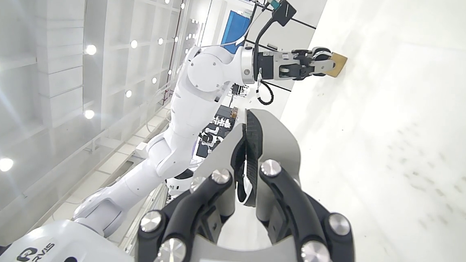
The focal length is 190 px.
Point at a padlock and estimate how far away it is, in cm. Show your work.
Pixel: (337, 64)
Edges: (330, 76), (340, 55)
Size in pixels = √((340 − 330)² + (76 − 55)²) = 23 px
True size ≈ 4.4 cm
Depth = focal length × true size / size in pixels = 190 × 4.4 / 23 = 36.3 cm
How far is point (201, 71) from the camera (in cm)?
38.3
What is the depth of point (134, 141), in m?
5.554
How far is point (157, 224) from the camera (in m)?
0.070
